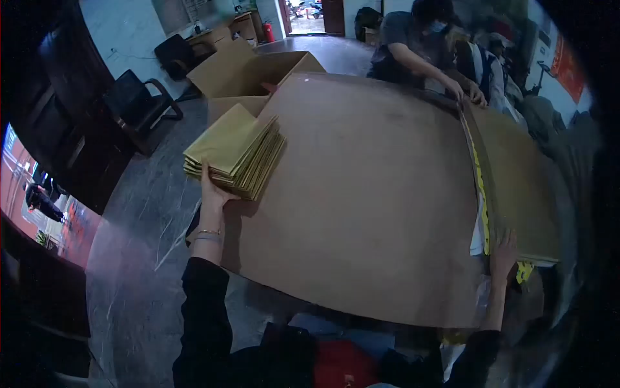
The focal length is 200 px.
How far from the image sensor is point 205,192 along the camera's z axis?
1.363 ft

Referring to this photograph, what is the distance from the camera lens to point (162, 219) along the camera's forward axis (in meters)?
1.227

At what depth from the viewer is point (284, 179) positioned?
1.792 feet

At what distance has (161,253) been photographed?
1.058 metres

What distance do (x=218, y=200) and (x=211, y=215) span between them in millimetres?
42

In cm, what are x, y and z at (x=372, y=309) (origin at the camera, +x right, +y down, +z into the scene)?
(15.9, 25.8, 38.5)

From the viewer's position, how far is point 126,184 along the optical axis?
1.460 meters

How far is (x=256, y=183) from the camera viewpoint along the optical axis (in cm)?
54.5

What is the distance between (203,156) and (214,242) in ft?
0.719

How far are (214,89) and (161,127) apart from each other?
4.902 ft

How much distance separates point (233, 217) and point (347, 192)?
0.318 m

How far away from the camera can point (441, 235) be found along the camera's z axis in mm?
441

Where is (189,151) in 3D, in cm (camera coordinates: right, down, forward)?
(-30.7, -12.4, 45.7)

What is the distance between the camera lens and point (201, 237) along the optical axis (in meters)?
0.372

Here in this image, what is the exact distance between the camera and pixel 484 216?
39.9cm

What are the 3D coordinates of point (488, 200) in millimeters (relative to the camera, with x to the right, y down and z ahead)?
(564, 10, 405)
